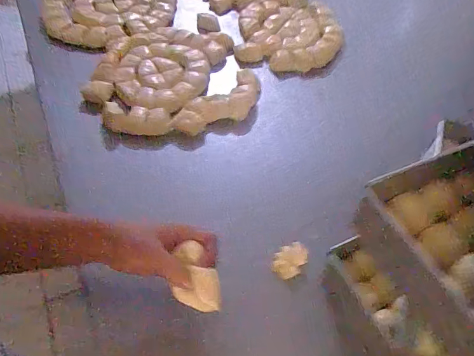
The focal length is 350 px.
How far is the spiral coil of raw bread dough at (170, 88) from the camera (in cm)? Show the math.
Opposite edges: (80, 90), (260, 86)
Actual size ≈ 36.4 cm
Apparent size = √((260 - 80)² + (90 - 86)²) = 180 px
Depth = focal length × actual size / apparent size = 350 × 36.4 / 180 = 70.8 cm
